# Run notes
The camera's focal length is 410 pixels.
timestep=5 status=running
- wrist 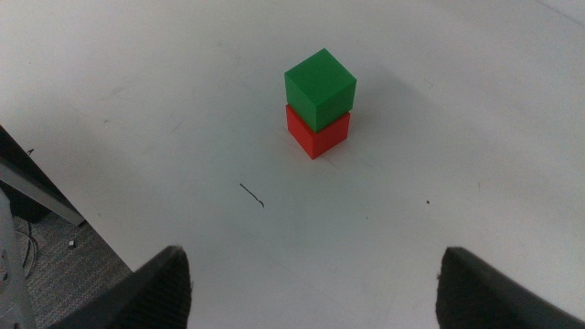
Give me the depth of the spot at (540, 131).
around 47.2 cm
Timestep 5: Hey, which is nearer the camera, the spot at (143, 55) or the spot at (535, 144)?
the spot at (535, 144)
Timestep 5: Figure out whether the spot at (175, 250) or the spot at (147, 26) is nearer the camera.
the spot at (175, 250)
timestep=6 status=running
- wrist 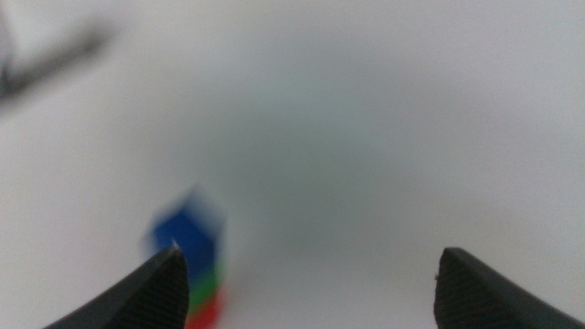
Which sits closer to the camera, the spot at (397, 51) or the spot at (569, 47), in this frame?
the spot at (569, 47)
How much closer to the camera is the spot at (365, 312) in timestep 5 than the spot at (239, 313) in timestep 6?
8.1 cm
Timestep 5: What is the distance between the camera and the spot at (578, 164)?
around 45.2 cm
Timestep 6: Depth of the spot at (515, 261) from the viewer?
around 56.0 cm
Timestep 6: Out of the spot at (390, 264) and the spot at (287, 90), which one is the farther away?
the spot at (287, 90)
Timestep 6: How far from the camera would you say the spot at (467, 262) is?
around 10.4 cm
